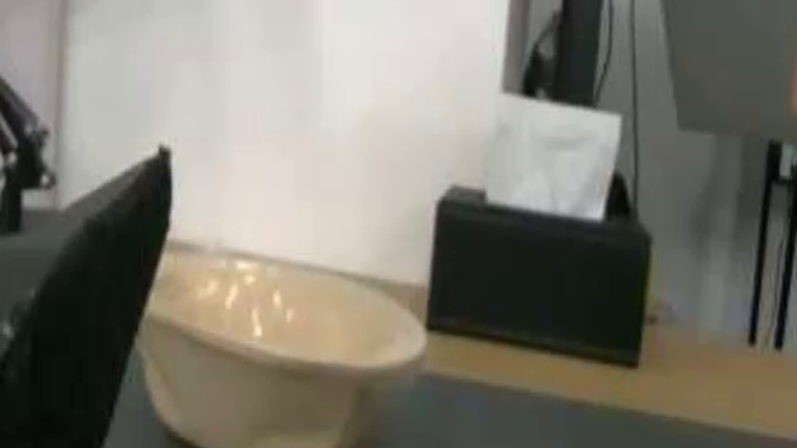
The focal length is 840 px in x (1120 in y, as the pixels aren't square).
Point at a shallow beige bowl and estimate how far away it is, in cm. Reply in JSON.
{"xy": [269, 360], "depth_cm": 43.9}
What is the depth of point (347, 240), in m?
0.976
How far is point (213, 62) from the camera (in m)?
0.990
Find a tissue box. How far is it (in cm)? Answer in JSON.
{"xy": [523, 278], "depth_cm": 78.0}
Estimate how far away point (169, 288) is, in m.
0.554
